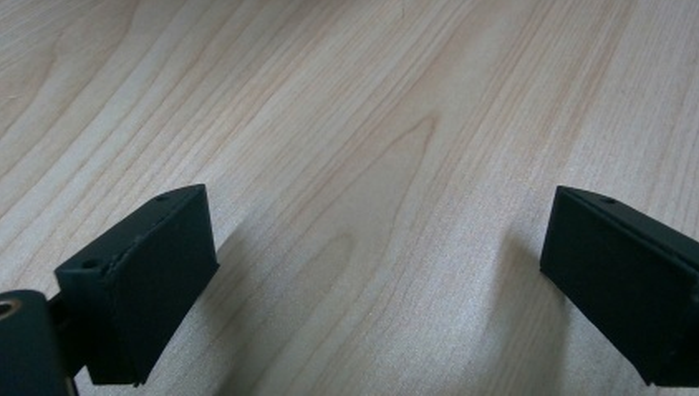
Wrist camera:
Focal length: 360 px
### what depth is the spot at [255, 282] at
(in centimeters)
9.6 centimeters

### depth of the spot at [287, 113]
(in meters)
0.119 meters

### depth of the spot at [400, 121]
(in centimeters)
11.7 centimeters

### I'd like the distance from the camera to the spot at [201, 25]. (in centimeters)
13.6 centimeters

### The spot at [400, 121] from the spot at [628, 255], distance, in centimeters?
7.3 centimeters

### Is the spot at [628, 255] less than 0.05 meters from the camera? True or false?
False

